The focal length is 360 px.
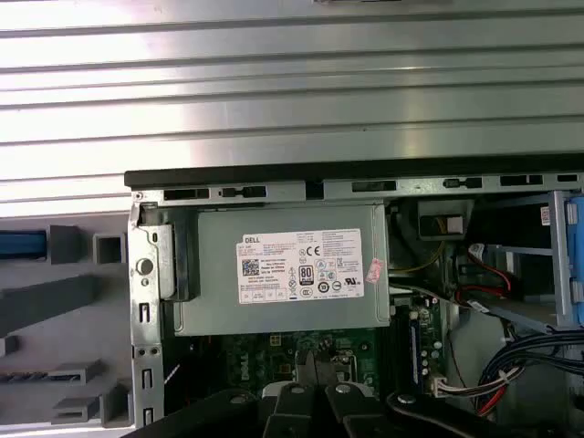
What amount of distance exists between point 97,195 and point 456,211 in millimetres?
345

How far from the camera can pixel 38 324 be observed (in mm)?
363

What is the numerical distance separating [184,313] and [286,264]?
69 millimetres

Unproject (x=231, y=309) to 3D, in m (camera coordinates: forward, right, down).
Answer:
(0.220, -0.037, 0.053)

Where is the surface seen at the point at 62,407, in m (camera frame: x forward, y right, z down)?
(0.344, -0.221, 0.178)

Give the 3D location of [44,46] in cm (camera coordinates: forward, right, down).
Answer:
(38.0, -26.4, -18.9)

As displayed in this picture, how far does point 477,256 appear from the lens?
1.009 ft

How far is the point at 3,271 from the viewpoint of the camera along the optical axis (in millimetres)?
362

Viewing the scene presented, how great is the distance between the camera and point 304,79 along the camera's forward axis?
0.386 meters

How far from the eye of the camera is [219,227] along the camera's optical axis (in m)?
0.221

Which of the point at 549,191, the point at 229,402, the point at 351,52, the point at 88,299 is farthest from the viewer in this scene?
the point at 351,52

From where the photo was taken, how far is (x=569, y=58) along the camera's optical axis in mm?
392

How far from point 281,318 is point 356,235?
0.224ft

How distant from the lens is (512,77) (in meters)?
0.391

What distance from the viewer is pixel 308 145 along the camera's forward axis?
38.4 cm

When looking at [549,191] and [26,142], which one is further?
[26,142]

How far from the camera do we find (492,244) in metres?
0.299

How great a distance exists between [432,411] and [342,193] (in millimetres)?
137

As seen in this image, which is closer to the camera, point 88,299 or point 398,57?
point 88,299

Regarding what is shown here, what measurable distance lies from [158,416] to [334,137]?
297 mm

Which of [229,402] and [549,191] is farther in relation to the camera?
[549,191]

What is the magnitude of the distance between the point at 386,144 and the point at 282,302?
0.237 m

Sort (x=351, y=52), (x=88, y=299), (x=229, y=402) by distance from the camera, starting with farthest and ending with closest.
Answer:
(x=351, y=52)
(x=88, y=299)
(x=229, y=402)
